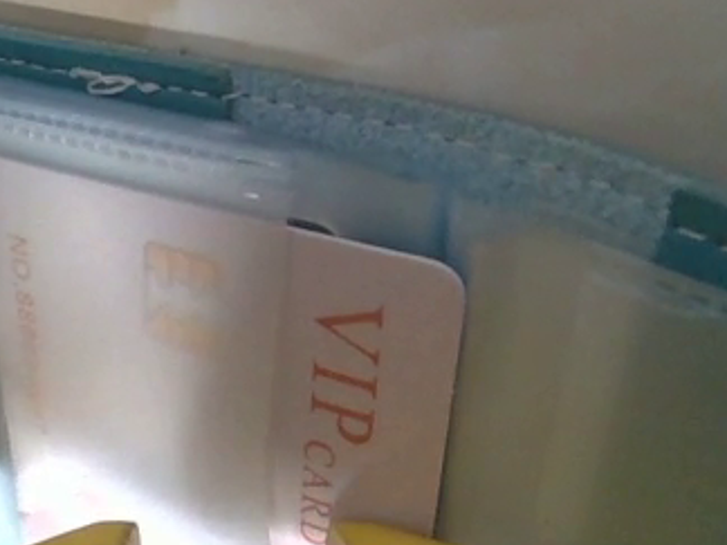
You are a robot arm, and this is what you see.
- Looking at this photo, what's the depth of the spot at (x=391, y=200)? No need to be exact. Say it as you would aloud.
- Eight centimetres.
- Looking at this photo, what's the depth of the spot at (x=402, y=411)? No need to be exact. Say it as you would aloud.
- Eight centimetres.
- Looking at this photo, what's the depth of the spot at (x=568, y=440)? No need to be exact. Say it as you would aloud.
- Eight centimetres.
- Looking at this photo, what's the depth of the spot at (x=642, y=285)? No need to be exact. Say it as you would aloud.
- Seven centimetres.
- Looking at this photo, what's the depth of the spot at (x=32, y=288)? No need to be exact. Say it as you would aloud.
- Ten centimetres.
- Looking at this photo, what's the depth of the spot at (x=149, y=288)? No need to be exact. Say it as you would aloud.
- Nine centimetres.
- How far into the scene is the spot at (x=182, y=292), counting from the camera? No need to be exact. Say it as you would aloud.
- Nine centimetres.
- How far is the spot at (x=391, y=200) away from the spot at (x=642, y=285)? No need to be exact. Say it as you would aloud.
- Two centimetres.
